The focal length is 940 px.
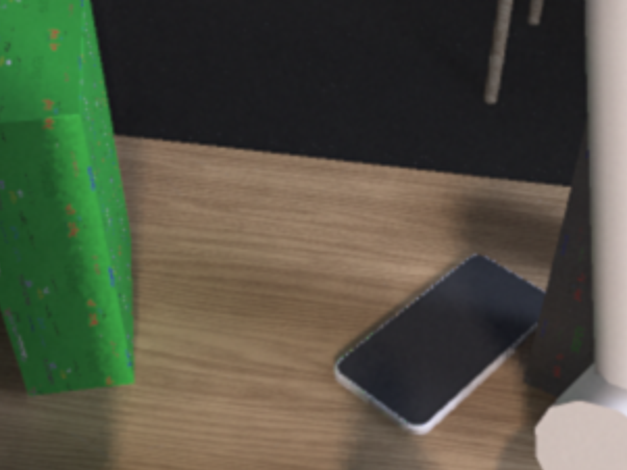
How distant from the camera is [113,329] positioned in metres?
0.57

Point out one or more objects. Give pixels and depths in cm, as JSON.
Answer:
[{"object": "phone", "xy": [442, 344], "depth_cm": 61.9}, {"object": "box", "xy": [44, 181], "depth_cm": 49.2}]

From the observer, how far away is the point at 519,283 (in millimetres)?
663

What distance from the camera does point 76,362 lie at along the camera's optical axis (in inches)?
22.95

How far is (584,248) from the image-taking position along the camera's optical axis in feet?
1.69

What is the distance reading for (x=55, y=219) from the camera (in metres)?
0.51

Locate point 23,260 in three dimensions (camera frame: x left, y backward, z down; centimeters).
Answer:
(15.9, -52.4, 1.5)

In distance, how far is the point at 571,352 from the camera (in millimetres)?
565

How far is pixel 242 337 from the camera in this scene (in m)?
0.64

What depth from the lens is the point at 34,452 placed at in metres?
0.56
